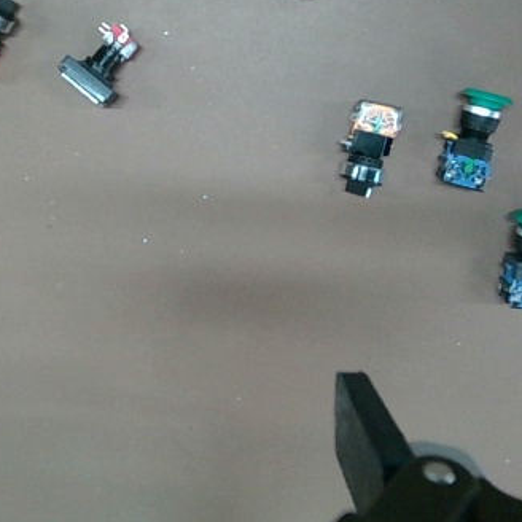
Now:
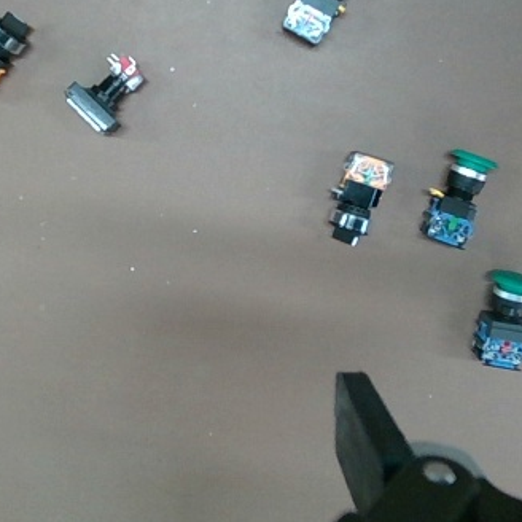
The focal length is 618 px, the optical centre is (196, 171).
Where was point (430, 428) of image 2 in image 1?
[462, 376]
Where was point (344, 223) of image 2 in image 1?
[356, 175]
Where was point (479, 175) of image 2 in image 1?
[494, 113]
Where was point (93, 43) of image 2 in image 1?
[82, 14]
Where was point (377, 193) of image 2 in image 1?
[388, 141]
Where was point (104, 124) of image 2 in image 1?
[101, 96]
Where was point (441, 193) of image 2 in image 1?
[455, 135]
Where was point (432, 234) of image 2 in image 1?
[448, 179]
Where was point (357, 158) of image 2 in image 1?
[364, 107]
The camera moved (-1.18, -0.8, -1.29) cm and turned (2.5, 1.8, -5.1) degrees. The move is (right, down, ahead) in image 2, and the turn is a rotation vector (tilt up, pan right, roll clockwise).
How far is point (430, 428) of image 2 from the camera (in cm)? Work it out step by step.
Match in image 1: (462, 376)
Lens distortion: small
Corrected for the turn = (462, 376) rotated by (-2.5, -1.8, 5.1) degrees = (423, 426)
Disparity in x = 423 − 430 = -7 px, too small to triangulate
Depth ≈ 54.9 cm
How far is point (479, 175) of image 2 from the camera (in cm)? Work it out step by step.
Match in image 1: (494, 113)
Lens distortion: small
Corrected for the turn = (494, 113) rotated by (-2.5, -1.8, 5.1) degrees = (473, 166)
Disparity in y = 166 − 175 = -9 px, too small to triangulate
Depth ≈ 50.7 cm
